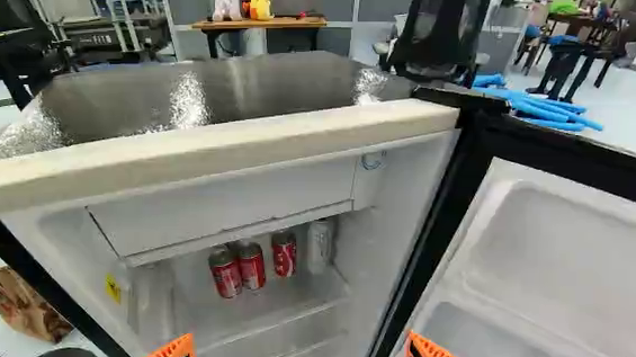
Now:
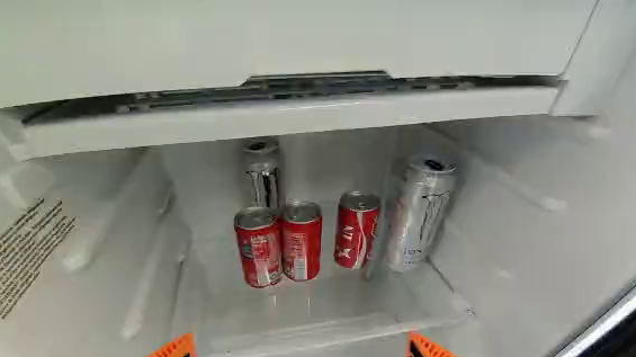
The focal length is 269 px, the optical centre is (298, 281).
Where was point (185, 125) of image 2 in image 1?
[195, 245]
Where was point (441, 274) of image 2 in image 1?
[339, 272]
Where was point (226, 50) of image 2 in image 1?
[212, 224]
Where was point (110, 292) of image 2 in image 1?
[156, 317]
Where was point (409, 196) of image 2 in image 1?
[309, 235]
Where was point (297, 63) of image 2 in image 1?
[239, 221]
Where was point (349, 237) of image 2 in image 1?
[281, 259]
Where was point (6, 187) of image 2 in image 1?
[125, 283]
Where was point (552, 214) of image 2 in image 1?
[371, 245]
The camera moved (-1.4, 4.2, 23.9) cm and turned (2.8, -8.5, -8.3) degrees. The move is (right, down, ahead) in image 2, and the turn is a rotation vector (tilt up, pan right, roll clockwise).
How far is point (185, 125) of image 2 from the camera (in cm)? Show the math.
Match in image 1: (195, 245)
Lens distortion: small
Without the rotation = (195, 245) rotated by (-2.8, 8.5, 8.3) degrees = (244, 249)
Disparity in y = 249 - 125 = 124 px
Pixels from centre = 249 - 281 = -32 px
Depth = (focal length × move down - pixels from centre × move ahead) / disparity = (269 × 4.2 - (-32) × 23.9) / 124 = (1129.8 - (-764.8)) / 124 = 1894.6 / 124 = 15.3 cm
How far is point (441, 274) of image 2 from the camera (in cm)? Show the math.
Match in image 1: (339, 272)
Lens distortion: small
Without the rotation = (339, 272) rotated by (-2.8, 8.5, 8.3) degrees = (381, 294)
Disparity in x = 381 - 441 = -60 px
Pixels from centre = 381 - 298 = 83 px
Depth = (focal length × move right - pixels from centre × move ahead) / disparity = (269 × (-1.4) - 83 × 23.9) / (-60) = (-376.6 - 1983.7) / (-60) = -2360.3 / (-60) = 39.3 cm
